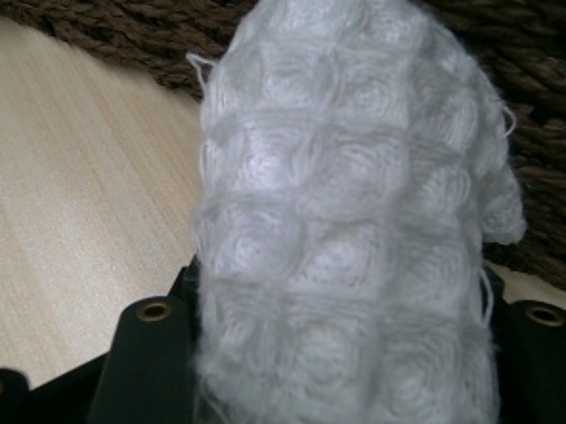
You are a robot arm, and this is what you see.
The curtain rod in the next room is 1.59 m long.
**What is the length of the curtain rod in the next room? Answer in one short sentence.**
The curtain rod is 1.59 m long.

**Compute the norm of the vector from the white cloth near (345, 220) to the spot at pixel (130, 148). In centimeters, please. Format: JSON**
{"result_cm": 9.9}

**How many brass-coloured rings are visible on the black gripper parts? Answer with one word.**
Two

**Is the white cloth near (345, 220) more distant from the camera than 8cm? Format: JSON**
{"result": false}

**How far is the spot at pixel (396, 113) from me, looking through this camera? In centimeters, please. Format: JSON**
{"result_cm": 6.7}

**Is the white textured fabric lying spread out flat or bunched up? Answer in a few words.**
Bunched up

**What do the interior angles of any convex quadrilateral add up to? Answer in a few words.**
360 degrees

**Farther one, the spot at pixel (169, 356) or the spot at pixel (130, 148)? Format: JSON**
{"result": "spot at pixel (130, 148)"}

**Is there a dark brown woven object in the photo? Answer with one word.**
Yes

